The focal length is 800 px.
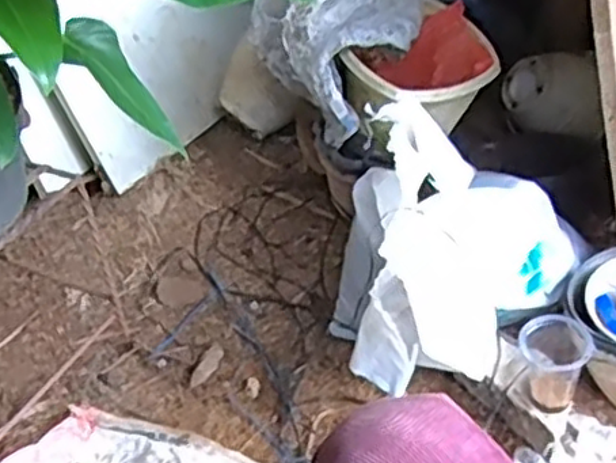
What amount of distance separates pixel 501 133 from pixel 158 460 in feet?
2.636

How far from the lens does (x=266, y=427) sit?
1029 millimetres

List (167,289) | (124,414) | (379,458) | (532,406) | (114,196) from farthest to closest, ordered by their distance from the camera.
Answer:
(114,196) → (167,289) → (124,414) → (532,406) → (379,458)

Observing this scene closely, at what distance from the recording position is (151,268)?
1.314m

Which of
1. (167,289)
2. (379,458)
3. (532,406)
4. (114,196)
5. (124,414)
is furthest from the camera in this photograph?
(114,196)

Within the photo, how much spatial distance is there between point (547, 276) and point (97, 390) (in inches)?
24.82

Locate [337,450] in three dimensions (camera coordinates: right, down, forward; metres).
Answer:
(0.016, 0.119, 0.442)

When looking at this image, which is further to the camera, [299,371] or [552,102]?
[552,102]

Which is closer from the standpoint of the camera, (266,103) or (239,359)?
(239,359)

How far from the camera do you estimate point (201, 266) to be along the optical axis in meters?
1.309

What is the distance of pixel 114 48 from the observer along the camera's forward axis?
751mm

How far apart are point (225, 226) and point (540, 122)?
1.823 feet

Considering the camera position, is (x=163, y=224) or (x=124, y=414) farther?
(x=163, y=224)

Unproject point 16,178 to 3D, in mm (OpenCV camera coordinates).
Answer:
(-333, -61, 920)

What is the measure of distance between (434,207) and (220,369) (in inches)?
16.97

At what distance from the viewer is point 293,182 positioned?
1.460 m

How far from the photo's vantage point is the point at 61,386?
45.07 inches

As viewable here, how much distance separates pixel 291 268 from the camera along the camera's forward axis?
128.5 centimetres

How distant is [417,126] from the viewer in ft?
2.863

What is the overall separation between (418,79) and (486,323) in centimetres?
43.0

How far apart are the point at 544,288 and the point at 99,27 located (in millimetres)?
584

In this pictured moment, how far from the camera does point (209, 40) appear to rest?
1.558 m

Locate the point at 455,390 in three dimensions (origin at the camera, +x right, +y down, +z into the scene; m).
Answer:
(0.187, 0.201, 1.026)
